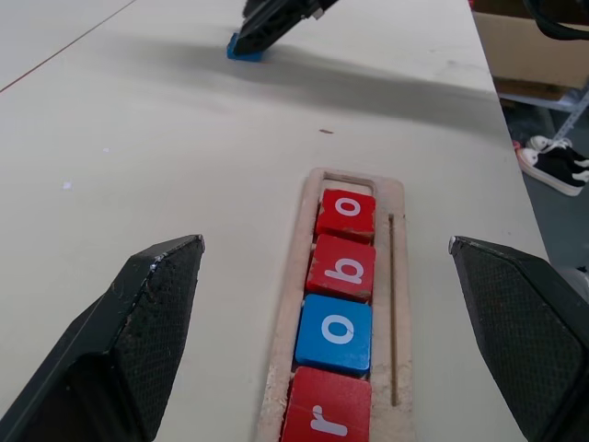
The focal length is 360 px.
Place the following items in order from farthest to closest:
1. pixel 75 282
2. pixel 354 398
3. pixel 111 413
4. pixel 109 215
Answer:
pixel 109 215 > pixel 75 282 > pixel 354 398 > pixel 111 413

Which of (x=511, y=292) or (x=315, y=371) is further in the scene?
(x=315, y=371)

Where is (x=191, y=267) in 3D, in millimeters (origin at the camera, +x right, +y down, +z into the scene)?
(-26, 11, 92)

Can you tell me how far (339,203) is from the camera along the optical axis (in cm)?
20.4

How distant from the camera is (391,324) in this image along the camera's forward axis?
6.61 inches

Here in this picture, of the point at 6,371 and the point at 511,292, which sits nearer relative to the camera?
the point at 511,292

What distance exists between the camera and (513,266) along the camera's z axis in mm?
76

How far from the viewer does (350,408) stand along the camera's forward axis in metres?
0.135

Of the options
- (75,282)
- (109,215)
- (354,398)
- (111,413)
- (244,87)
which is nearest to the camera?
(111,413)

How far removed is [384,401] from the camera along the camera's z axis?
0.468 ft

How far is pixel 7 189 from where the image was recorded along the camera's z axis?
198mm

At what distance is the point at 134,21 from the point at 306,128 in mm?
231

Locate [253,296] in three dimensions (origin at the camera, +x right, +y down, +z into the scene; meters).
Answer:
(-0.020, 0.035, 0.172)

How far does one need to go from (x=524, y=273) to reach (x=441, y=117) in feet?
0.849

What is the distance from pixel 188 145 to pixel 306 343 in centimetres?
15.5

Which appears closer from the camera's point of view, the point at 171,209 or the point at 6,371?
the point at 6,371

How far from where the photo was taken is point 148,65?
11.89 inches

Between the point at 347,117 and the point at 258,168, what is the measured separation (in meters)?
0.093

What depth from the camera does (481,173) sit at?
0.255 meters

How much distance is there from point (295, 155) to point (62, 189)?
14.2cm

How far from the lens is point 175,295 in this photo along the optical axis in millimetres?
81

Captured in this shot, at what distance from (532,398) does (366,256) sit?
0.117m

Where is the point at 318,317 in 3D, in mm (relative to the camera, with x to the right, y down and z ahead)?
(10, 41, 159)
